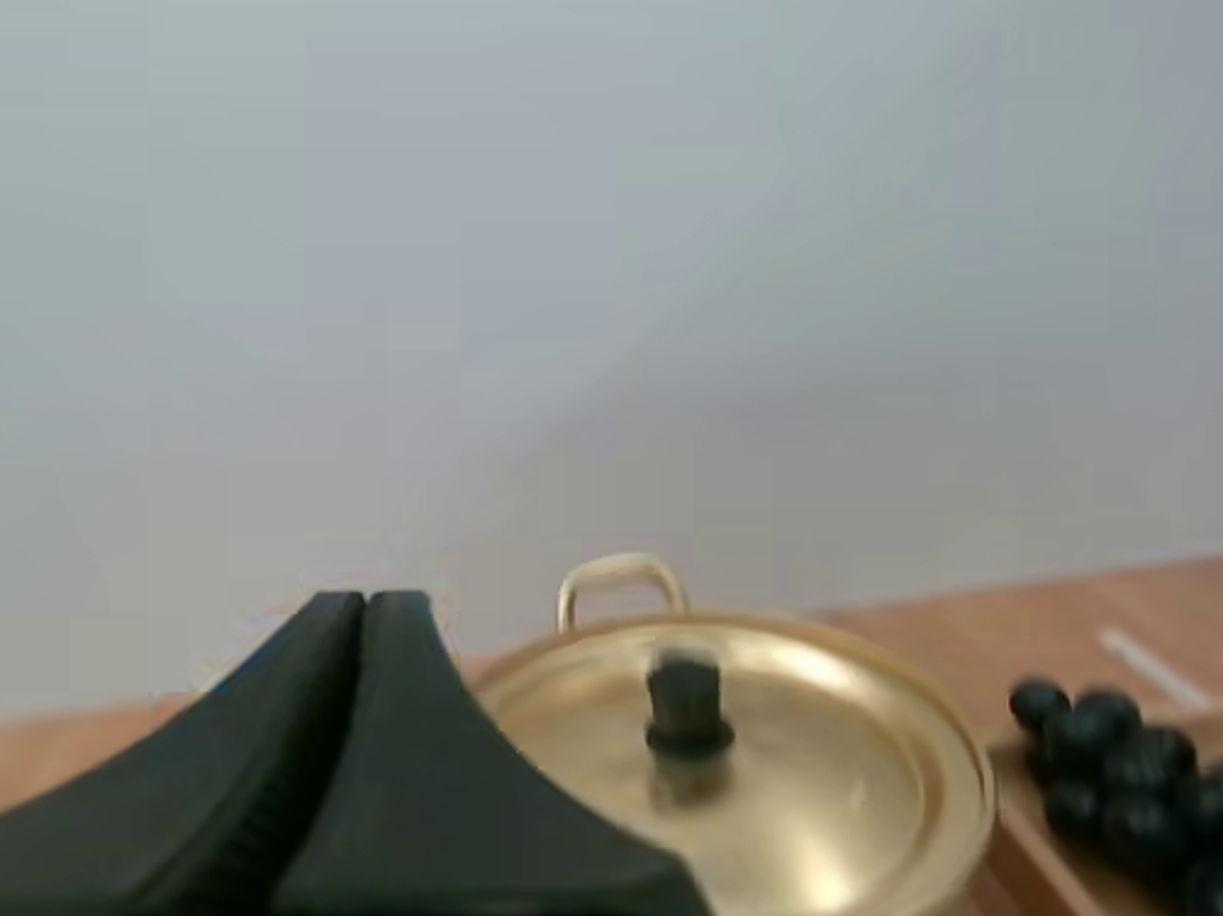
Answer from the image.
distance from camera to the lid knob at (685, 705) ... 285 mm
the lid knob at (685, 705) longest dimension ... 31 mm
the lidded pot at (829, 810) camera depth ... 265 mm
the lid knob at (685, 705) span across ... 20 mm
